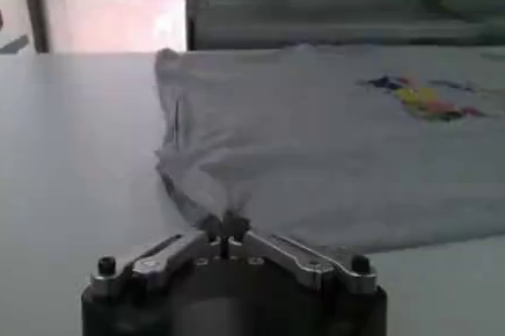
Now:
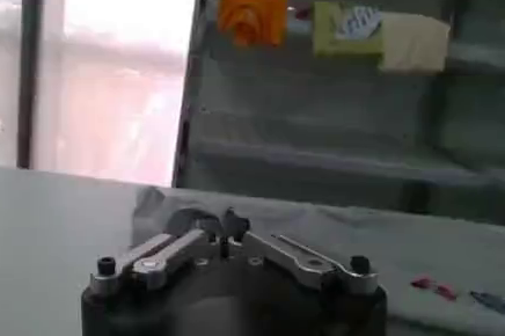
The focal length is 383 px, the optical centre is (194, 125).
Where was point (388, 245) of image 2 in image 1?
[367, 64]
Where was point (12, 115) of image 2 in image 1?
[28, 41]
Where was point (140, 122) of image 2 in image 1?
[149, 29]
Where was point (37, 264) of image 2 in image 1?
[91, 96]
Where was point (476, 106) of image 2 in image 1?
out of view
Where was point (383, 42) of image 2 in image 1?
out of view
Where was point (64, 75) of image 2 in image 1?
out of view
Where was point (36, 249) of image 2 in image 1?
[87, 90]
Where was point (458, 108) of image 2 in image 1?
out of view
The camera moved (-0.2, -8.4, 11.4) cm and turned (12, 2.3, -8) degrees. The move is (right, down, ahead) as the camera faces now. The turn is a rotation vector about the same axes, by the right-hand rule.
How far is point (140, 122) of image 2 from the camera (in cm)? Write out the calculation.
Match in image 1: (149, 29)
Lens distortion: small
With the camera's turn undone = (149, 29) rotated by (-12, -2.3, 8) degrees = (143, 104)
Shift in y = 104 - 122 = -18 px
Pixels from centre = 104 - 125 = -21 px
Depth = (focal length × move down - pixels from centre × move ahead) / shift = (383 × (-8.4) - (-21) × 11.4) / (-18) = (-3217.2 - (-239.4)) / (-18) = -2977.8 / (-18) = 165.4 cm
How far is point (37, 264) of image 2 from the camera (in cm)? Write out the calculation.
Match in image 1: (91, 96)
Lens distortion: small
With the camera's turn undone = (91, 96) rotated by (-12, -2.3, 8) degrees = (74, 161)
Shift in y = 161 - 264 = -103 px
Pixels from centre = 161 - 125 = 36 px
Depth = (focal length × move down - pixels from centre × move ahead) / shift = (383 × (-8.4) - 36 × 11.4) / (-103) = (-3217.2 - 410.4) / (-103) = -3627.6 / (-103) = 35.2 cm
